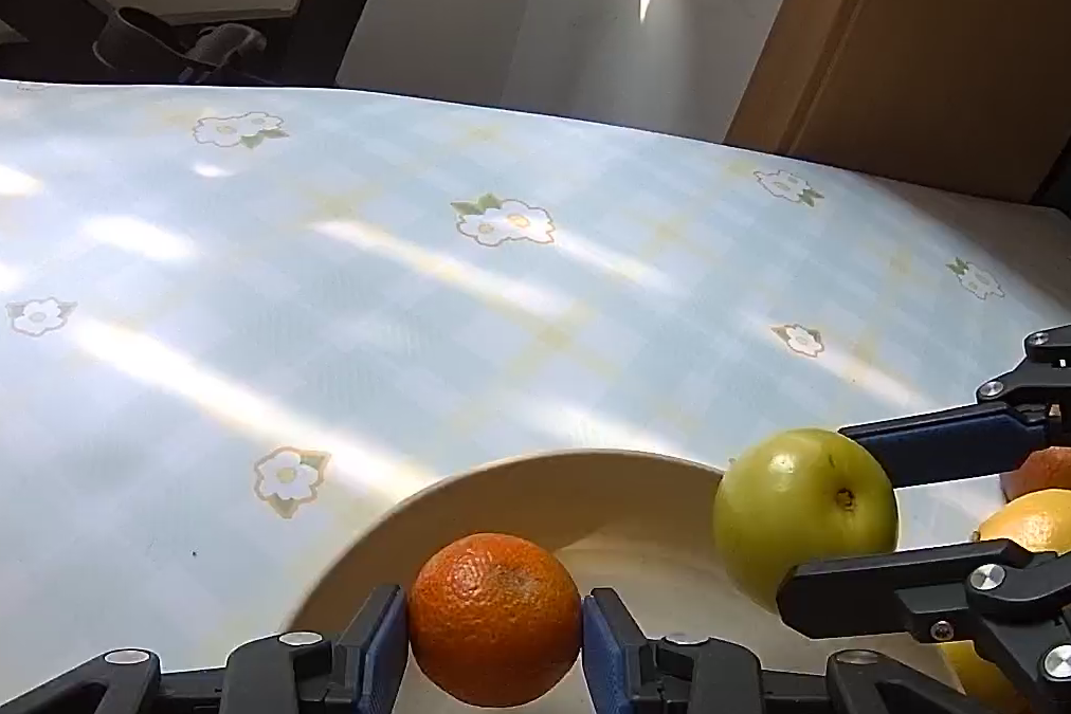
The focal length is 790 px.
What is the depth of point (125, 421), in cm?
22.5
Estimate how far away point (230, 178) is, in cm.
31.9
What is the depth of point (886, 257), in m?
0.407
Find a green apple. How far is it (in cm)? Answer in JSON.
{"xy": [808, 495], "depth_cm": 16.5}
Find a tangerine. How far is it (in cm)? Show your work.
Location: (495, 609)
Opposite edges: (494, 533), (494, 707)
Size in pixels = 707 - 533 = 174 px
Physical size: about 3.5 cm
Depth = focal length * physical size / size in pixels = 790 * 3.5 / 174 = 15.9 cm
